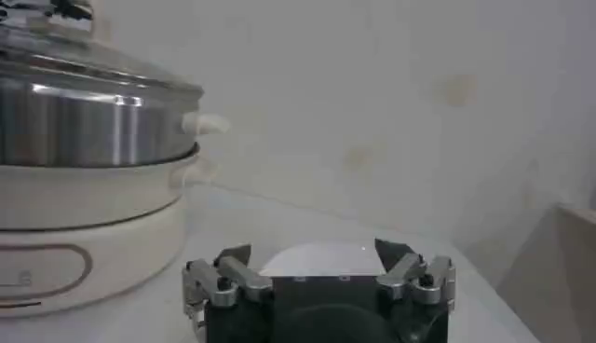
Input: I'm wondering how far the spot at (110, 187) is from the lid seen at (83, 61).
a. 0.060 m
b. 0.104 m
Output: b. 0.104 m
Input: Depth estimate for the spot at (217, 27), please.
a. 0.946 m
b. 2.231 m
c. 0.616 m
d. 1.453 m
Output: c. 0.616 m
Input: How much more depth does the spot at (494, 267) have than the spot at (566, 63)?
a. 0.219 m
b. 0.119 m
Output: b. 0.119 m
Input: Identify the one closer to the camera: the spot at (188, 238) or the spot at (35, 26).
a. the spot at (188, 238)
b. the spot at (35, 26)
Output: b. the spot at (35, 26)
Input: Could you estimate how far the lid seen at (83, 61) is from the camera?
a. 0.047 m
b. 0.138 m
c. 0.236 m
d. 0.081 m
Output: c. 0.236 m
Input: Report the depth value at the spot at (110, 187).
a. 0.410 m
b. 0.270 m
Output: b. 0.270 m
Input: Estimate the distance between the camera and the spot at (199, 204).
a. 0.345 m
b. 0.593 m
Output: b. 0.593 m
